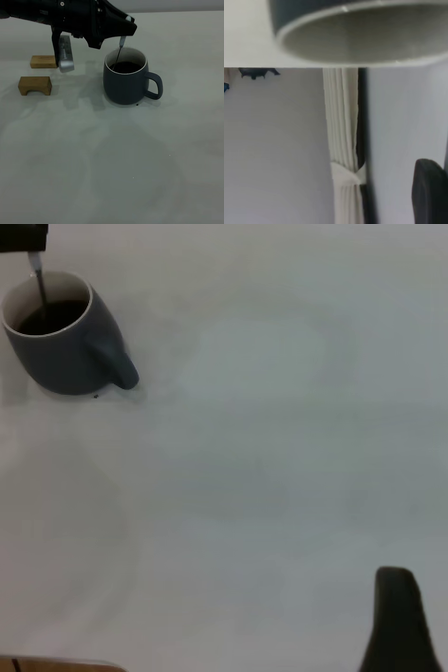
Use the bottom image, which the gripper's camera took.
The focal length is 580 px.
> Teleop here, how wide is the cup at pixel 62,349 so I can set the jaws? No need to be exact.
Looks like 95 mm.
